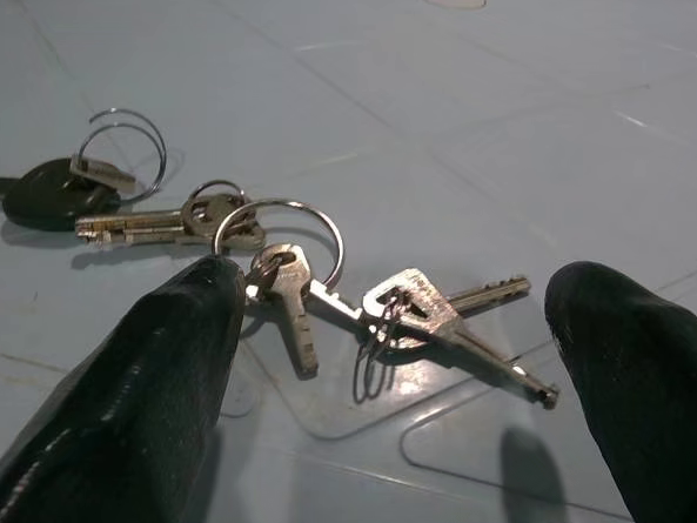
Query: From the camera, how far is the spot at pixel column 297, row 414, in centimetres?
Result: It's about 11.0 centimetres away.
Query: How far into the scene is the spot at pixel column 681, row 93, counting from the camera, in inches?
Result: It's about 9.5 inches away.
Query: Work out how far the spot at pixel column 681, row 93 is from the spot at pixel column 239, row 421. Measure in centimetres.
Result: Close to 26.8 centimetres.
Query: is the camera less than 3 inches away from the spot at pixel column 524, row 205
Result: No
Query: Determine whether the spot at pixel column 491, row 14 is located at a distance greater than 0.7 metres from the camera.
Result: No
